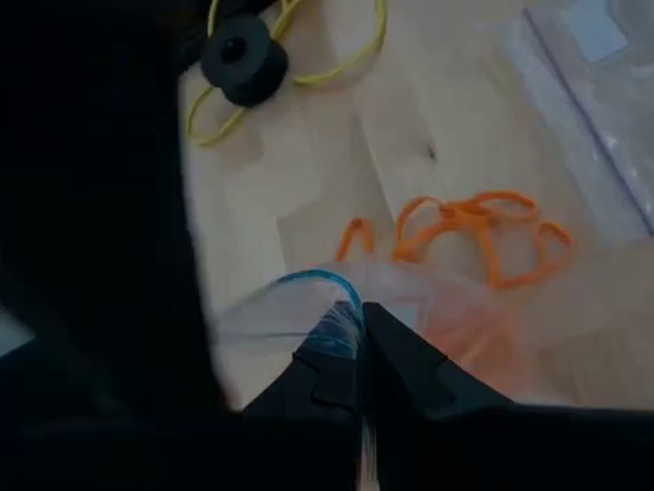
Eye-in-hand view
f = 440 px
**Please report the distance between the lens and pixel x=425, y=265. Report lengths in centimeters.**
About 26.8 cm from the camera.

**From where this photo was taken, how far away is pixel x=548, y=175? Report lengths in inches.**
Estimated at 9.8 in.

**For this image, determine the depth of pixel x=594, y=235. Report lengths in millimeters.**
About 227 mm from the camera.

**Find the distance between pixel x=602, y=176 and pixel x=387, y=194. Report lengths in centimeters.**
Roughly 12.1 cm.

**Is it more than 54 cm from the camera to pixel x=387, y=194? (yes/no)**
No

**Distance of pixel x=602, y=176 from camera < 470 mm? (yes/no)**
Yes

